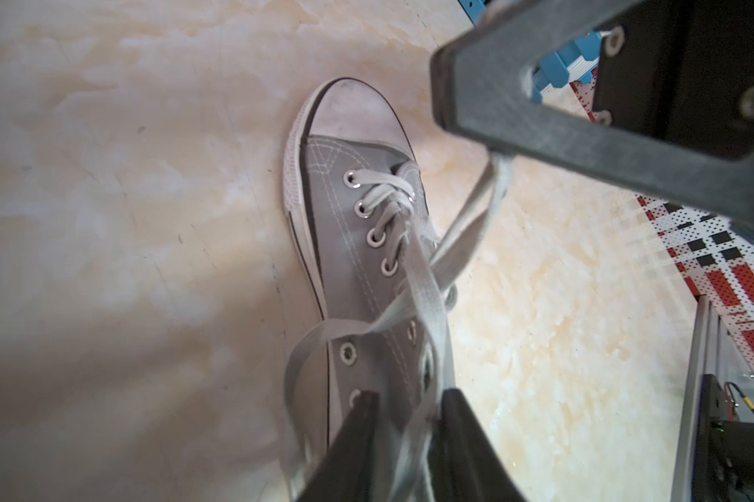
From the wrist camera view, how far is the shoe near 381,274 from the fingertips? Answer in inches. 2.0 inches
